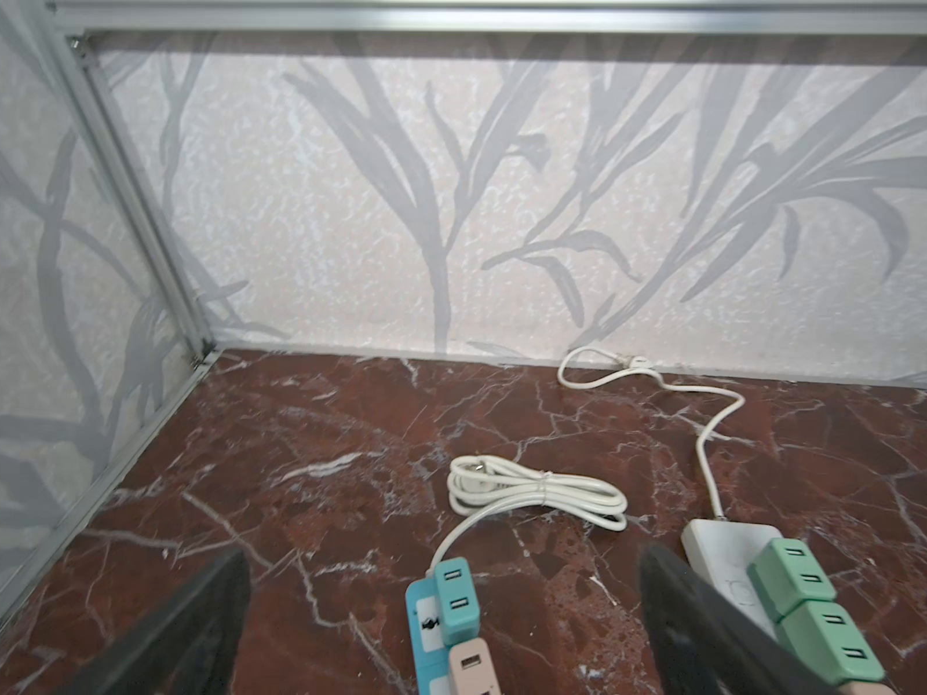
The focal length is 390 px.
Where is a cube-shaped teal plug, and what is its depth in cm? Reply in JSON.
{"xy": [788, 575], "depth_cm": 28.7}
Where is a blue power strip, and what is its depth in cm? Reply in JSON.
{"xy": [429, 647], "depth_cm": 28.9}
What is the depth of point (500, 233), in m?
0.513
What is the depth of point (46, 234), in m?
0.425
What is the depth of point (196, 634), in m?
0.076
